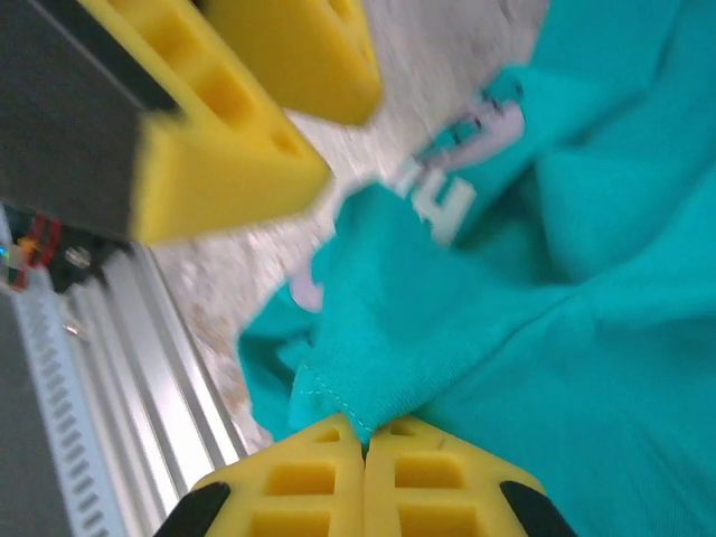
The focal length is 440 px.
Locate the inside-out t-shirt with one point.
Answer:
(583, 336)

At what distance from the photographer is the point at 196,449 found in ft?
0.809

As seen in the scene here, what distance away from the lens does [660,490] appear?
134 mm

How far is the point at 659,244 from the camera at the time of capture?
137 millimetres

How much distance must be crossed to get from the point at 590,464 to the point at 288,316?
0.459 feet

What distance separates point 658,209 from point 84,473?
34.2cm

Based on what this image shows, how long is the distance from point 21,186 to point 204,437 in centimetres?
19.9

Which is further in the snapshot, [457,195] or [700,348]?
[457,195]

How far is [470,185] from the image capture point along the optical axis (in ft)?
0.590

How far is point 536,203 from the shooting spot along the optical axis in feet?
0.578

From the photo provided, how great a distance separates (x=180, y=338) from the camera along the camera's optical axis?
27.0 cm

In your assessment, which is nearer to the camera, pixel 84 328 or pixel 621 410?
pixel 621 410

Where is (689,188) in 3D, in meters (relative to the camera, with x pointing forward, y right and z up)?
(0.151, 0.115, 0.028)

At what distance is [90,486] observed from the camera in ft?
0.891

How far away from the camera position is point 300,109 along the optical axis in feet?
0.433

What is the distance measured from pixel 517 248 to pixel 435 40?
13.9 centimetres

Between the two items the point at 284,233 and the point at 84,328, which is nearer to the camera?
the point at 284,233

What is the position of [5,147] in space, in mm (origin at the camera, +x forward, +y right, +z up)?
(76, -62, 21)
